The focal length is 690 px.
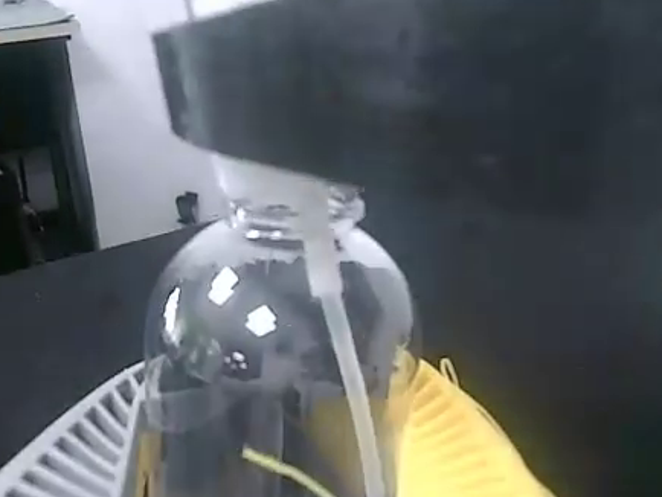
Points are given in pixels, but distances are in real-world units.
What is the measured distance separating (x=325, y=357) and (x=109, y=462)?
35 mm

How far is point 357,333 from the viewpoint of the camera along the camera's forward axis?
0.340 feet

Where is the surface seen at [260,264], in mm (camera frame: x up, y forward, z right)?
(-2, 104, -11)

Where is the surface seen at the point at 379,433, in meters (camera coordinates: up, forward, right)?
(-0.028, 0.105, 0.007)

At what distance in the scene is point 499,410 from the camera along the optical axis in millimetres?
451

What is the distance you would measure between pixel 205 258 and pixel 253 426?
0.028 m

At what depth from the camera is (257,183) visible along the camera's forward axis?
0.331 ft

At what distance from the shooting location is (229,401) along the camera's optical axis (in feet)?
0.334

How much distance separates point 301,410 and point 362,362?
0.038 ft

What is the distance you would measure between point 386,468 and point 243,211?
0.150 ft

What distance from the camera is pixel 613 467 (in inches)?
15.30

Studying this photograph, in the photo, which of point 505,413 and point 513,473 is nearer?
point 513,473

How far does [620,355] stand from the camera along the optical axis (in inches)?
20.15

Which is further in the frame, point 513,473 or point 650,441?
point 650,441

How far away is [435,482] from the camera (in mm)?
98

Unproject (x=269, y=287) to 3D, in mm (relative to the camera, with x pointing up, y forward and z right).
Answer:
(-6, 102, -9)

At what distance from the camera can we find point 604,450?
1.327ft

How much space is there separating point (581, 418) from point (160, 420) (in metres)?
0.384

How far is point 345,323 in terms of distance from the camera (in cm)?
10.3
